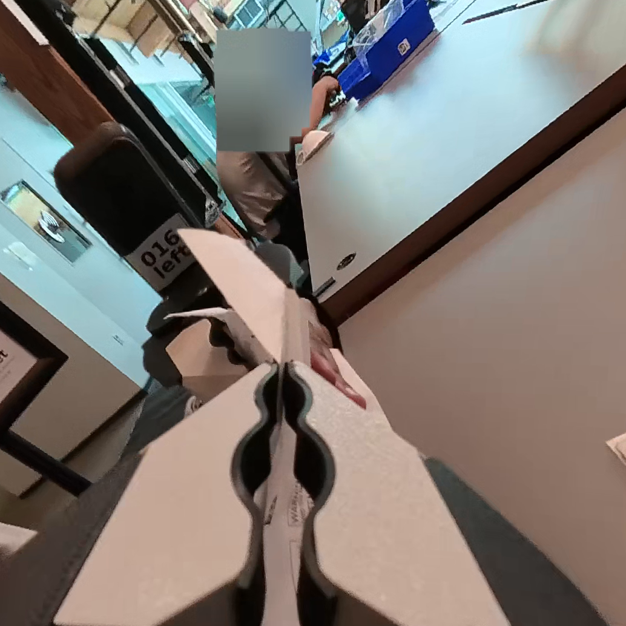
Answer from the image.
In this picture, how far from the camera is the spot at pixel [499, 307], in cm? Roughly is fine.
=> 46 cm
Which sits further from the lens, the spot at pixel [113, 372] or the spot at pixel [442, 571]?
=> the spot at pixel [113, 372]
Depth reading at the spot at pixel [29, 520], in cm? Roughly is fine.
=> 352 cm
